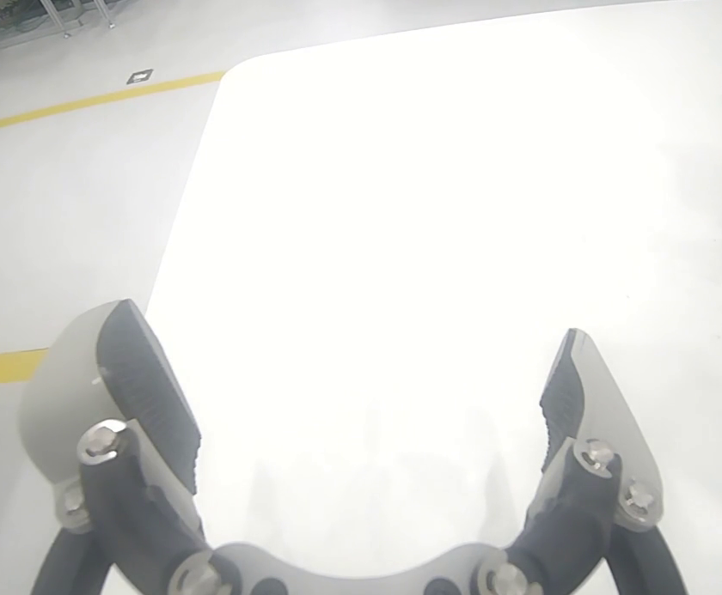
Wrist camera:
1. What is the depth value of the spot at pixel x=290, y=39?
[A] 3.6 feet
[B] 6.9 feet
[B] 6.9 feet
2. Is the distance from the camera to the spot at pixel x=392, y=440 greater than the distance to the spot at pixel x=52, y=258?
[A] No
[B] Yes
[A] No
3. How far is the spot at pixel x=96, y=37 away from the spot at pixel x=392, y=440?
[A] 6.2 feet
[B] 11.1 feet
[B] 11.1 feet
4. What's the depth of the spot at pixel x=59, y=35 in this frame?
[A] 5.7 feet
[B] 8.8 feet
[B] 8.8 feet
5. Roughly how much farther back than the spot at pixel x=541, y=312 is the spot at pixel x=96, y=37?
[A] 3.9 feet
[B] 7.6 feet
[B] 7.6 feet
